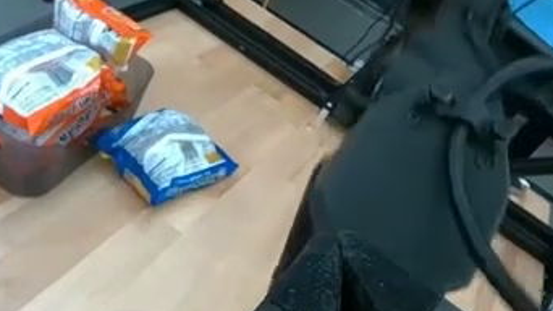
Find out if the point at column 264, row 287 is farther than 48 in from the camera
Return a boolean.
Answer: False
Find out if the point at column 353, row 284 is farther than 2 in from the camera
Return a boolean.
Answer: True
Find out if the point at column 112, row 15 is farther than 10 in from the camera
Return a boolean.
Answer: True
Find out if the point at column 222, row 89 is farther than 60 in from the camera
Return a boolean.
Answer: False
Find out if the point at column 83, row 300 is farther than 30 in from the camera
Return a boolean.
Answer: False
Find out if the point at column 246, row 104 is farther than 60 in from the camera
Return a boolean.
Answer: False
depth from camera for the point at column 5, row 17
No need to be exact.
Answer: 80 in or so.
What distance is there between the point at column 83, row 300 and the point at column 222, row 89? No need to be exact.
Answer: Roughly 15 in.
